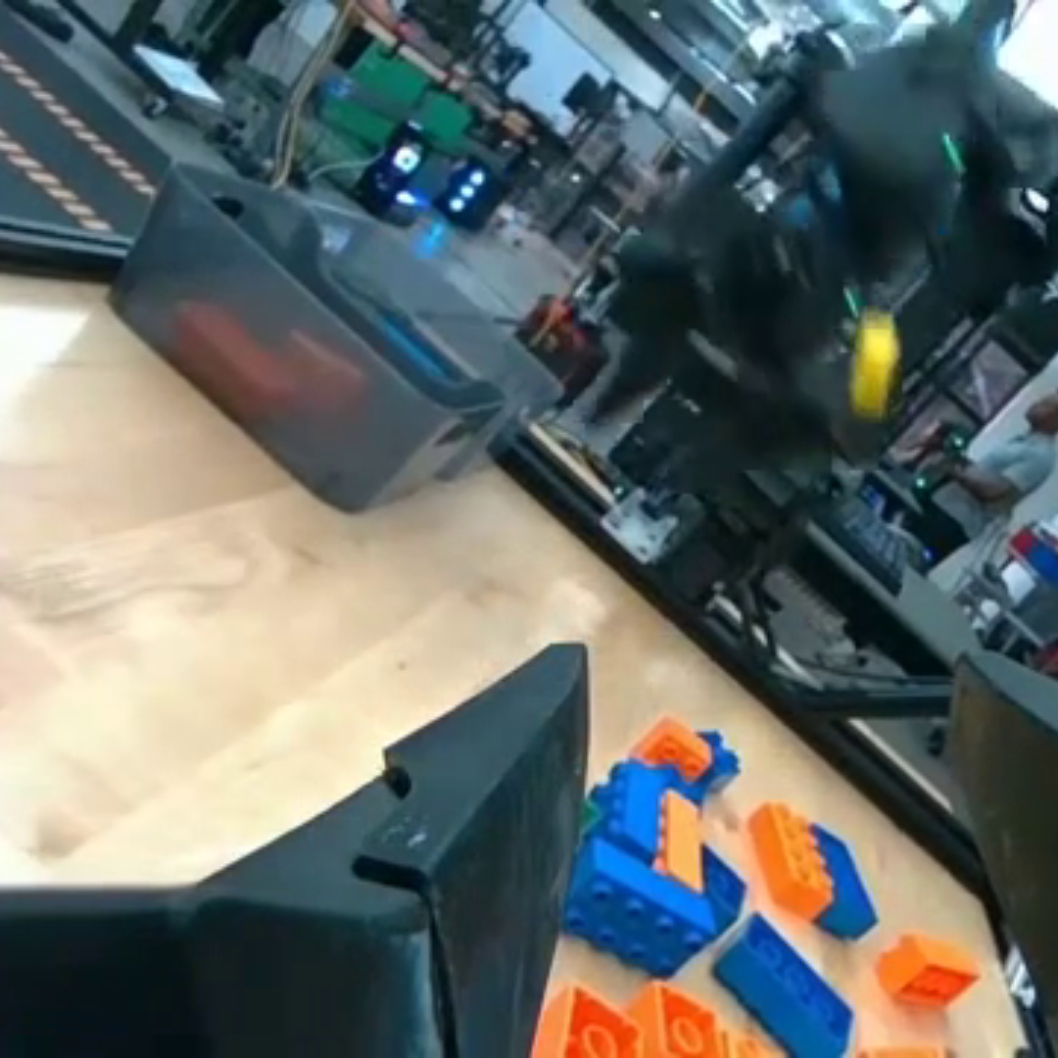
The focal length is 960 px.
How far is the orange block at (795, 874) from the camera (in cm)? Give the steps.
Real size ≈ 7.1 cm
Opposite edges: (769, 802), (812, 918)
Size in the image = sqrt((812 - 769)^2 + (918 - 802)^2) = 124 px
Distance = focal length * real size / size in the image = 960 * 7.1 / 124 = 55.0 cm
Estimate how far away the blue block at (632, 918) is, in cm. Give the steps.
Real size ≈ 3.5 cm
Opposite edges: (613, 953), (658, 873)
Size in the image = sqrt((658 - 613)^2 + (953 - 873)^2) = 92 px
Distance = focal length * real size / size in the image = 960 * 3.5 / 92 = 36.5 cm
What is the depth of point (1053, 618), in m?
4.58
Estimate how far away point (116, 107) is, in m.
3.47
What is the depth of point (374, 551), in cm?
51.1
